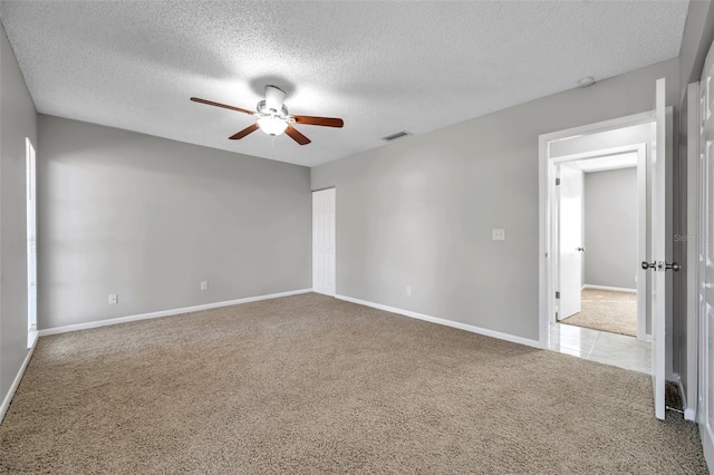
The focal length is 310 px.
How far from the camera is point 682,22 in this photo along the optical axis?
2.00 meters

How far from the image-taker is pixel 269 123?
2807 millimetres

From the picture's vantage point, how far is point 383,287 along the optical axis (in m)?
4.76

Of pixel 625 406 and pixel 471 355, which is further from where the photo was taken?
pixel 471 355

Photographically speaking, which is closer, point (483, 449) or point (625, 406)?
point (483, 449)

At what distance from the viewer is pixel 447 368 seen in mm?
2635

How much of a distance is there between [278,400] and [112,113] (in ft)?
11.9

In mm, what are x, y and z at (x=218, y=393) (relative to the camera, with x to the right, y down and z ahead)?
(-1005, 1126, 2246)

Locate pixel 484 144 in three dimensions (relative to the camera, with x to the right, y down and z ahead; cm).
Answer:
(146, -106, 354)

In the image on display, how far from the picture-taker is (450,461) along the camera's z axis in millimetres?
1559

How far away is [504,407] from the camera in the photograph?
2.04m

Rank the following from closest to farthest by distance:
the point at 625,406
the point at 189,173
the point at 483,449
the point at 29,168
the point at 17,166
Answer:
the point at 483,449 → the point at 625,406 → the point at 17,166 → the point at 29,168 → the point at 189,173

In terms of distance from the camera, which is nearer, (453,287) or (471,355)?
(471,355)

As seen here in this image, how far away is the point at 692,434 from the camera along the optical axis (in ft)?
5.73

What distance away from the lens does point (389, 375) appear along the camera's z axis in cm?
251

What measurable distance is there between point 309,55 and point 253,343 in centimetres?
275

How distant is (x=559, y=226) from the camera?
409cm

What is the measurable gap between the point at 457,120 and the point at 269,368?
3370mm

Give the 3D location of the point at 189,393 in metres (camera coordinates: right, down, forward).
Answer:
(-1.22, 1.13, 2.25)

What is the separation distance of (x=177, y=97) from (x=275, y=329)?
8.86ft

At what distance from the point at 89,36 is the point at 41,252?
2.71 meters

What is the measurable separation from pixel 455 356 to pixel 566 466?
4.53 feet

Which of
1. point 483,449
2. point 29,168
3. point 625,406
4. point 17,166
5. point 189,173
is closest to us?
point 483,449
